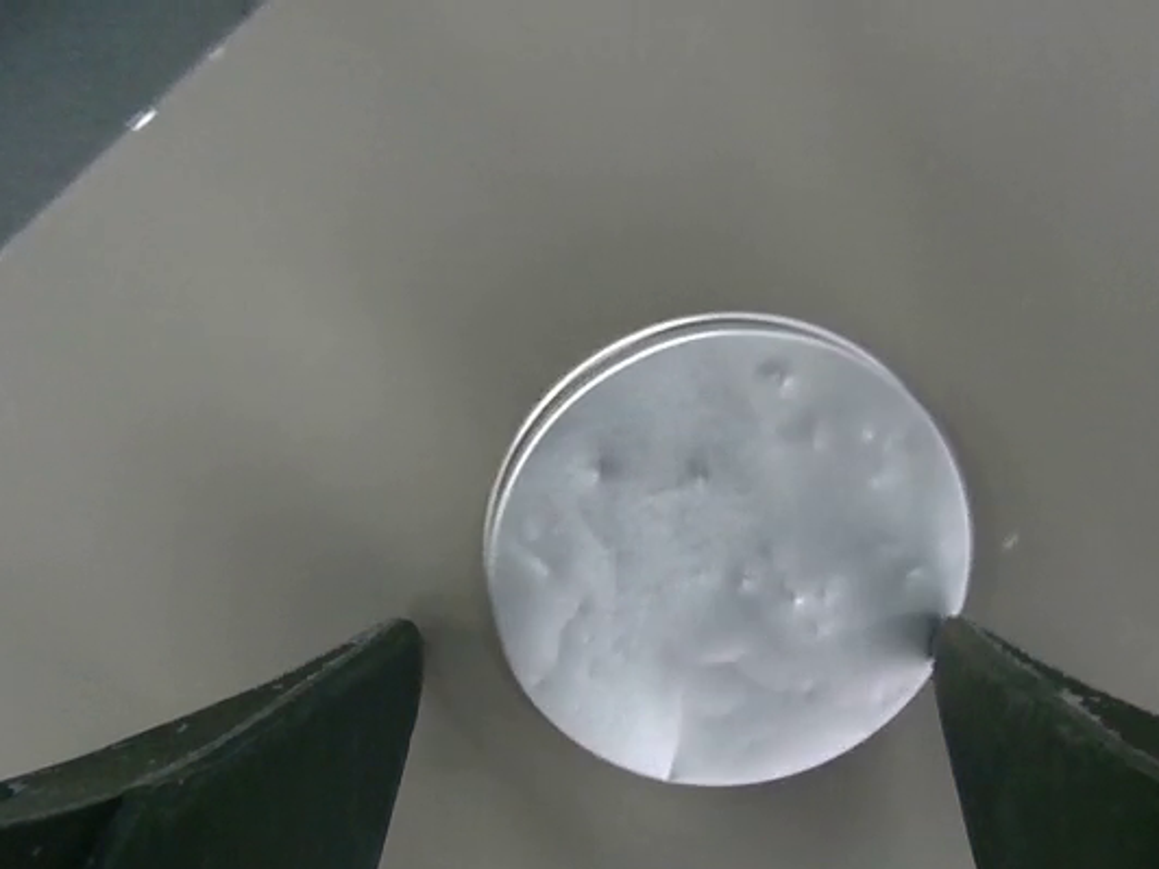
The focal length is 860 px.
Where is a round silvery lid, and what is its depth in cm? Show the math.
Pixel: (728, 534)
Opposite edges: (492, 608), (964, 490)
Size in the image = sqrt((964 - 492)^2 + (608 - 490)^2) = 487 px
True size ≈ 8.6 cm
Distance from the camera = focal length * true size / size in the image = 860 * 8.6 / 487 = 15.2 cm
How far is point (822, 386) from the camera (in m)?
0.142
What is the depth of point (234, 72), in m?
0.122
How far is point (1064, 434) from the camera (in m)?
0.155
